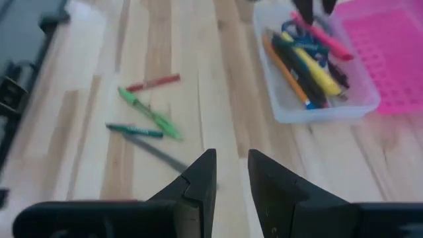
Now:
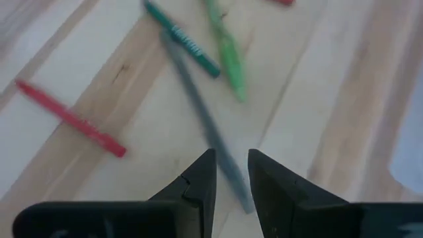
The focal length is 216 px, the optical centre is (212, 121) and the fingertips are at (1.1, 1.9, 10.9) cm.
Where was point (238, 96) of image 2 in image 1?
[178, 139]
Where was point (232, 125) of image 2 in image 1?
[183, 154]
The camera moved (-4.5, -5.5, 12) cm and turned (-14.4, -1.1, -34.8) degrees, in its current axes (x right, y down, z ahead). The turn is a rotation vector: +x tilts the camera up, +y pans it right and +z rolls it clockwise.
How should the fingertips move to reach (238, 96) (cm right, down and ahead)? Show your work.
In image 1: (178, 139)
Lens distortion: small
Corrected for the turn = (178, 139) rotated by (14.4, 1.1, 34.8) degrees = (193, 66)
Parallax in x = 193 - 238 = -45 px
Pixels from centre = 193 - 212 = -19 px
Depth = (focal length * move right - pixels from centre * move ahead) / parallax = (216 * (-4.5) - (-19) * 12) / (-45) = (-972 - (-228)) / (-45) = -744 / (-45) = 16.5 cm
Right of the camera = (x - centre x) * depth / focal length = (238 - 212) * 16.5 / 216 = 2.0 cm
Down from the camera = (y - centre y) * depth / focal length = (96 - 121) * 16.5 / 216 = -1.9 cm
From the fingertips = (right, down, depth) - fingertips = (2.0, -1.9, 16.5) - (1.1, 1.9, 10.9) = (0.9, -3.8, 5.6) cm
Between the fingers? no
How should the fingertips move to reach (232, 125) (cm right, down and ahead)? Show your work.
In image 1: (183, 154)
Lens distortion: small
Corrected for the turn = (183, 154) rotated by (14.4, 1.1, 34.8) degrees = (189, 81)
Parallax in y = 81 - 125 = -44 px
Pixels from centre = 81 - 121 = -40 px
Depth = (focal length * move down - pixels from centre * move ahead) / parallax = (216 * (-5.5) - (-40) * 12) / (-44) = (-1188 - (-480)) / (-44) = -708 / (-44) = 16.1 cm
Right of the camera = (x - centre x) * depth / focal length = (232 - 212) * 16.1 / 216 = 1.5 cm
Down from the camera = (y - centre y) * depth / focal length = (125 - 121) * 16.1 / 216 = 0.3 cm
From the fingertips = (right, down, depth) - fingertips = (1.5, 0.3, 16.1) - (1.1, 1.9, 10.9) = (0.4, -1.6, 5.2) cm
Between the fingers? no
